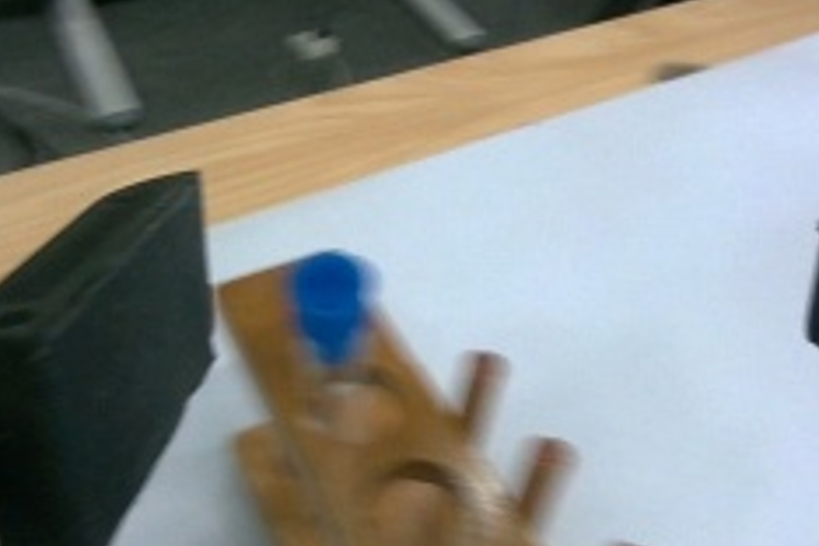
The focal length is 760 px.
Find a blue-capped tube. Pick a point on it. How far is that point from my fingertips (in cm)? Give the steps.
Where the fingertips would meet: pixel (505, 241), depth ≈ 11.4 cm
Blue-capped tube: pixel (330, 309), depth ≈ 14.6 cm
Forward = object depth - fingertip depth = 14.6 - 11.4 = 3.2 cm
Right of the fingertips ≈ -3.1 cm
Down from the fingertips ≈ 1.5 cm
Total distance = √(forward² + right² + down²) = √(3.2² + (-3.1)² + 1.5²) = 4.7 cm
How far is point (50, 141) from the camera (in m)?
1.31
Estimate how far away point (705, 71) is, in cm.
47.5
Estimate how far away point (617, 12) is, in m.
1.59
